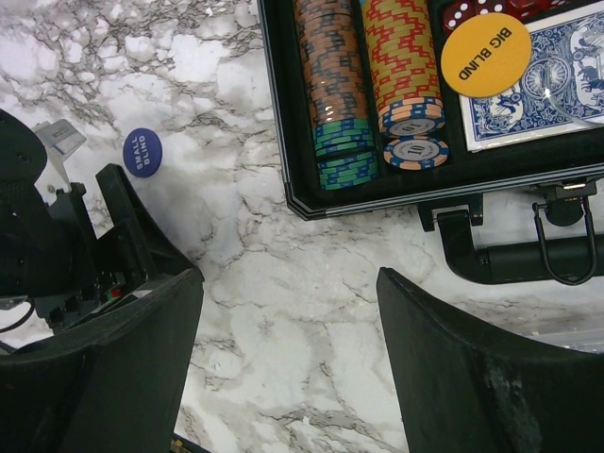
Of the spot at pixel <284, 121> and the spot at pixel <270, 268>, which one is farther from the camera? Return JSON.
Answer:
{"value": "spot at pixel <270, 268>"}
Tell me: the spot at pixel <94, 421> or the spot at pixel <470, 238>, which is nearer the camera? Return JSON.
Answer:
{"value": "spot at pixel <94, 421>"}
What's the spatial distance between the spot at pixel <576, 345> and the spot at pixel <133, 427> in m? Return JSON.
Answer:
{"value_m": 0.242}
